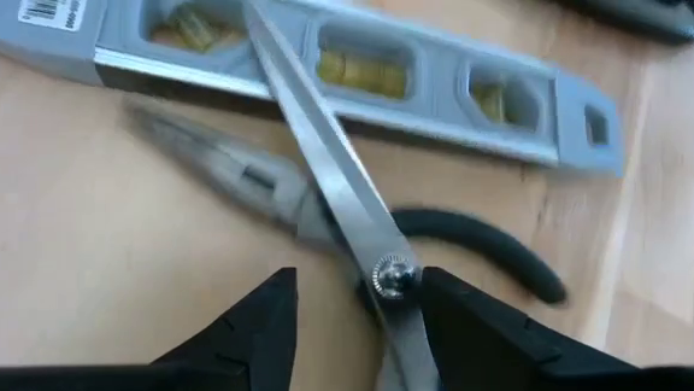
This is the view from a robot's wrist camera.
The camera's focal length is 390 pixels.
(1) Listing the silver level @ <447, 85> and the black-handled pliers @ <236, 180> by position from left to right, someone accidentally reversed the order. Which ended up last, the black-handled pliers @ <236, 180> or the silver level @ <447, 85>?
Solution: The black-handled pliers
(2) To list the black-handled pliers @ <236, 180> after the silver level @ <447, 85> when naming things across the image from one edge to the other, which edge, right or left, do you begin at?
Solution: Right
